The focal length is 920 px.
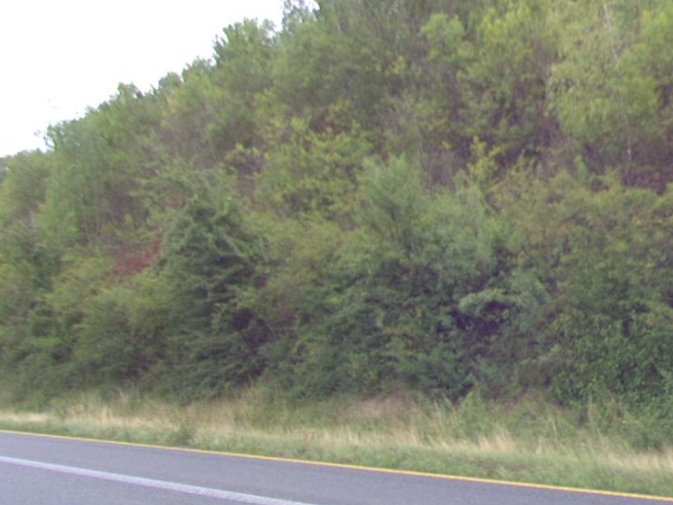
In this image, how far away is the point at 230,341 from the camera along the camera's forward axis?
2390 centimetres

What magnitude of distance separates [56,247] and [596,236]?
88.2ft

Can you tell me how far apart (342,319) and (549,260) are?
548 centimetres

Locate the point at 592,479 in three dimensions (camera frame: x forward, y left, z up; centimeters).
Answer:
(1058, -304, -264)

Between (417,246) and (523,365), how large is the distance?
3633 mm

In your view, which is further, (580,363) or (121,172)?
(121,172)

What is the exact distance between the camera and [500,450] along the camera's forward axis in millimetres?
13035

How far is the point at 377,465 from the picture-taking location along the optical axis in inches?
551

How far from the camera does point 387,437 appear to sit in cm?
1522

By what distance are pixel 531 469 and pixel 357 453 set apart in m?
4.10

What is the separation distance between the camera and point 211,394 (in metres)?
24.1

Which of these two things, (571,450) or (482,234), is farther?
(482,234)

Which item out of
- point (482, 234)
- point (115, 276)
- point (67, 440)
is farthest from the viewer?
point (115, 276)

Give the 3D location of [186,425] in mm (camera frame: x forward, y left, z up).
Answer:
(23020, 3496, -4035)

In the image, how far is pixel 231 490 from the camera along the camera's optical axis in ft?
38.8

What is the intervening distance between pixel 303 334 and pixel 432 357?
479 centimetres

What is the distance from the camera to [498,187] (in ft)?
69.9

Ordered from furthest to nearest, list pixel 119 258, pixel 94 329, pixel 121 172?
pixel 121 172, pixel 119 258, pixel 94 329

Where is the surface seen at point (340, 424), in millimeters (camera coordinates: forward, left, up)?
(19118, -77, -3430)

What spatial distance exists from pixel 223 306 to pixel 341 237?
135 inches

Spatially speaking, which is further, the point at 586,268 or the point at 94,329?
the point at 94,329

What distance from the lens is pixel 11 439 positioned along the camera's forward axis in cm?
2314

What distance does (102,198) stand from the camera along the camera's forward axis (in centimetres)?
4328
